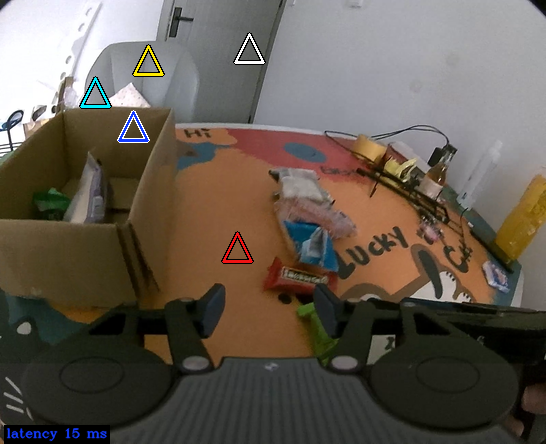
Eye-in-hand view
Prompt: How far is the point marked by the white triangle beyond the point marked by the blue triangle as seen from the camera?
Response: 1332 millimetres

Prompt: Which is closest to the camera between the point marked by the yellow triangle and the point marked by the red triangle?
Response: the point marked by the red triangle

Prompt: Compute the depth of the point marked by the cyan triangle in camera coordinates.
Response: 683 millimetres

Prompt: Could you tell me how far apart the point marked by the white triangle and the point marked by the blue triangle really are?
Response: 1830 millimetres

